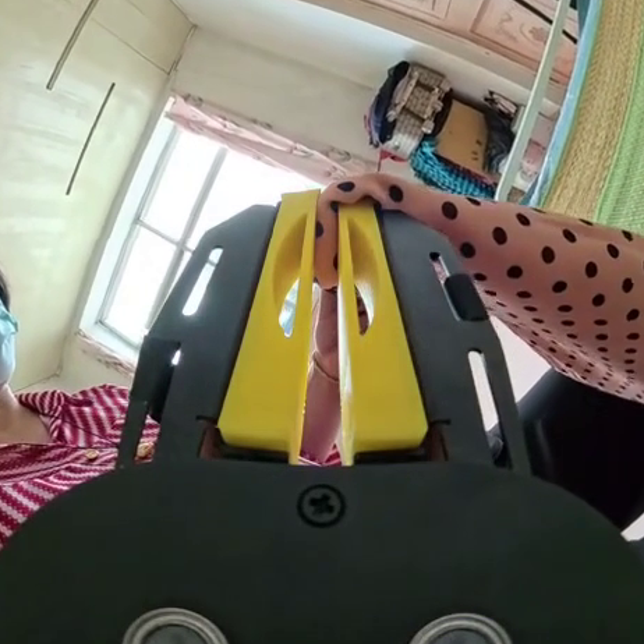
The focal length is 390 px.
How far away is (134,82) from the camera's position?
2642mm

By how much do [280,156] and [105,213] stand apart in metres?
1.82

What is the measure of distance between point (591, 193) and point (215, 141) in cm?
305.8

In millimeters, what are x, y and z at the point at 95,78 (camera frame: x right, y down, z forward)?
(-1761, -1726, 2251)

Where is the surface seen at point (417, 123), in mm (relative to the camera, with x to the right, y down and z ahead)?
(593, -1168, 2099)

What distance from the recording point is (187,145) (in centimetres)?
334.0

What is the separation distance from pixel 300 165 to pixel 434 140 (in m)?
1.15

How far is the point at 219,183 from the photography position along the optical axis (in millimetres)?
3364

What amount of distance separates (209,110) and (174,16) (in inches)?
37.47

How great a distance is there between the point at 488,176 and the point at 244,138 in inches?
78.23

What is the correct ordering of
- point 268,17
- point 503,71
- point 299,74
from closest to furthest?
point 503,71 → point 268,17 → point 299,74

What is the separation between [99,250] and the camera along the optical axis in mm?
3446

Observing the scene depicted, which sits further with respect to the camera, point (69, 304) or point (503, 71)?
point (69, 304)

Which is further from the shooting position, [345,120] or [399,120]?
[345,120]

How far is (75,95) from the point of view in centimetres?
217.8

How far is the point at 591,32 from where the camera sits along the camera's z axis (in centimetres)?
74.9

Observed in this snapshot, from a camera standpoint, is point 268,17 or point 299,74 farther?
point 299,74

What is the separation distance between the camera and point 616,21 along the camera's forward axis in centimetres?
61.1

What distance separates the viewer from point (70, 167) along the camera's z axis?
8.439 feet

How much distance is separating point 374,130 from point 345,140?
2.449 ft

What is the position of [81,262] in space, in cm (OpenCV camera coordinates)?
(-232.7, -45.1, 335.1)

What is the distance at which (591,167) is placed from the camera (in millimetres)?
679

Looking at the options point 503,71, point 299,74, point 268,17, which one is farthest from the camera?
point 299,74
